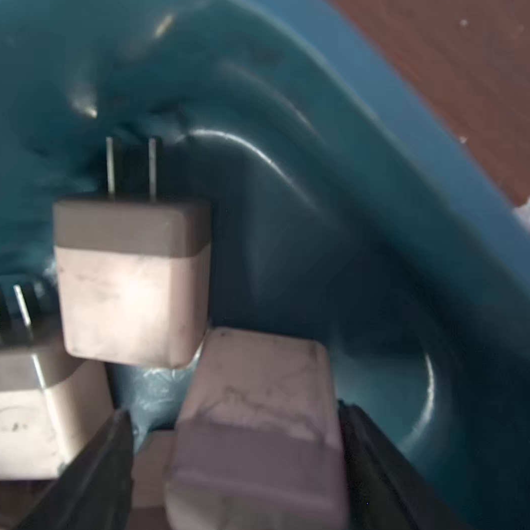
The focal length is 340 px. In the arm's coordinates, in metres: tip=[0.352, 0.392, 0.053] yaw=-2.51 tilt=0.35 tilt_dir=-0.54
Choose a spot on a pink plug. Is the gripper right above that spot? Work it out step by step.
Pink plug: at (254, 405)
Where the gripper would land: (233, 433)
Error right in the picture ≈ 0.006 m
Error up in the picture ≈ 0.015 m
Picture right, in the arm's axes = (cos(yaw), sin(yaw)) = (cos(-2.51), sin(-2.51)) = (-0.807, -0.590)
Picture up, in the arm's axes = (-sin(yaw), cos(yaw)) = (0.590, -0.807)
Move = error right · picture right + error up · picture up = 0.006 · (-0.807, -0.590) + 0.015 · (0.590, -0.807) = (0.004, -0.016) m
New position = tip + move = (0.352, 0.392) + (0.004, -0.016) = (0.356, 0.376) m
Distance to move = √(0.004² + (-0.016)²) = 0.016 m
Lined up (within 0.02 m)? 0.016 < 0.02, so yes
